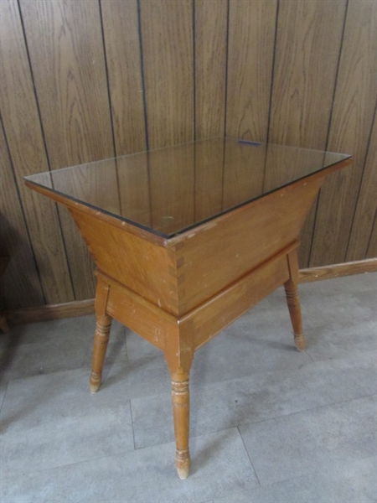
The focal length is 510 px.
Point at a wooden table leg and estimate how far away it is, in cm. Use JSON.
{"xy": [100, 334], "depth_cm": 115.6}
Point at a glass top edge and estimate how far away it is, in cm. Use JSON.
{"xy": [193, 142], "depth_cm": 133.2}
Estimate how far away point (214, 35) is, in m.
1.257
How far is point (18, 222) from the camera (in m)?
1.346
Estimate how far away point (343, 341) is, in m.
1.411
